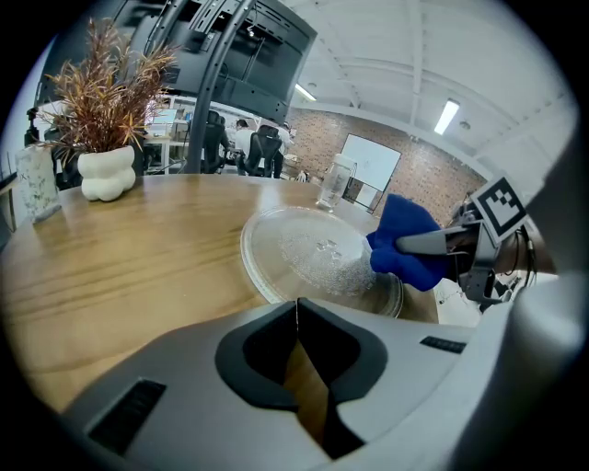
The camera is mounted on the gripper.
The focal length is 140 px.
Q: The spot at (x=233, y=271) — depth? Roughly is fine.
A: 123 mm.
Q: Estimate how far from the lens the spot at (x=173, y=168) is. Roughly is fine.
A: 1763 mm.
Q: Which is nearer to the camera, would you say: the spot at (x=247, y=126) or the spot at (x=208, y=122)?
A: The spot at (x=208, y=122).
